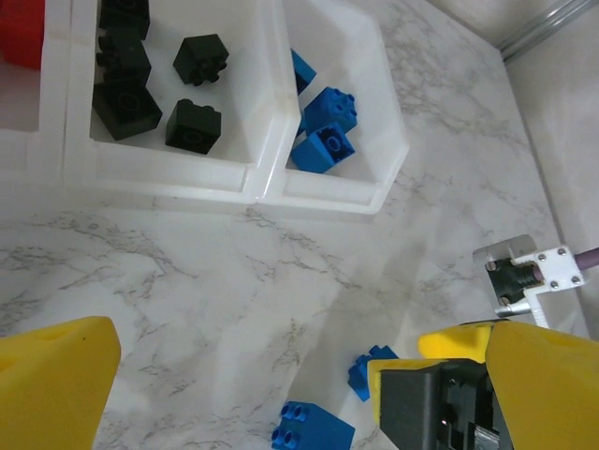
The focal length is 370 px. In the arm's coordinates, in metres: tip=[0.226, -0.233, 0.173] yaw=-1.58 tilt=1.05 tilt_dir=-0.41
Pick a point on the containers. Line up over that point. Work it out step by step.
Containers: at (169, 171)
Spot straight below the gripper: (150, 359)
Gap right in the image ~ -0.017 m, ignoring height (the point only appears right of the landing spot because of the viewpoint)
Gap up in the image ~ 0.105 m
Image right, in the arm's axes = (cos(yaw), sin(yaw)) = (cos(-1.58), sin(-1.58)) = (-0.009, -1.000)
Image up, in the arm's axes = (-sin(yaw), cos(yaw)) = (1.000, -0.009)
Move = gap right * image right + gap up * image up = -0.017 * (-0.009, -1.000) + 0.105 * (1.000, -0.009) = (0.105, 0.016) m
Target = tip + move = (0.226, -0.233) + (0.105, 0.016) = (0.331, -0.217) m
Length of the move = sqrt(0.105**2 + 0.016**2) = 0.106 m
Lined up to begin with (within 0.02 m)? 0.106 >= 0.02, so no
